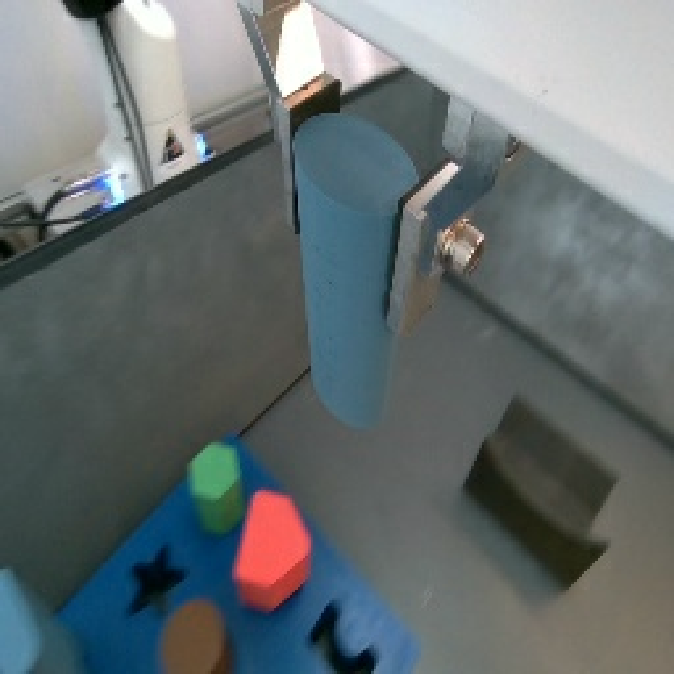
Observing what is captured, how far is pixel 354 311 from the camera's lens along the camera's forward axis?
136 millimetres

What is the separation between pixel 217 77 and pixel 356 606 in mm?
916

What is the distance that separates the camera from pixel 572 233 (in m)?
0.569

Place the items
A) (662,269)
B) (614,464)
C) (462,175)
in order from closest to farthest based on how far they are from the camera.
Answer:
(462,175) < (614,464) < (662,269)

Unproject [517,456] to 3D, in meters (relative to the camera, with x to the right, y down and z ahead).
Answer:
(0.218, 0.102, 0.475)

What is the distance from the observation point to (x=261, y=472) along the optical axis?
401mm

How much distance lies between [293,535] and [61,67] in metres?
0.823

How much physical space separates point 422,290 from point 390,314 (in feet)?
0.040

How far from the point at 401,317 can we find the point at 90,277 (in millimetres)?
363

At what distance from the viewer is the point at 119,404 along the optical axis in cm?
40.1

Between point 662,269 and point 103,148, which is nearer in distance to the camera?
point 662,269

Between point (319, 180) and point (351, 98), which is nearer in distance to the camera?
point (319, 180)

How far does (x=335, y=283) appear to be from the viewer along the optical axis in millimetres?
130

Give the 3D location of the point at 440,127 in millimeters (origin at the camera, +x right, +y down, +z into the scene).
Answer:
(183, -261, 672)

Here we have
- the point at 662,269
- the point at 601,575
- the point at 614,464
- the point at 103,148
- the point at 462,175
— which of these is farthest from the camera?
the point at 103,148

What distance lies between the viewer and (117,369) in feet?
1.312

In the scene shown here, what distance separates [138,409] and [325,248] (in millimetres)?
352

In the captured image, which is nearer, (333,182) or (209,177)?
(333,182)

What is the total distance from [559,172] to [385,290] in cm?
57.7

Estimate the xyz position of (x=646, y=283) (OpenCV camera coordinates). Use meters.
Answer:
(0.409, -0.055, 0.526)

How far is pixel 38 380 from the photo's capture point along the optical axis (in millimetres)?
361

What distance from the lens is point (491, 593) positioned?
0.401 metres

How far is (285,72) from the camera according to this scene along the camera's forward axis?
4.96 inches
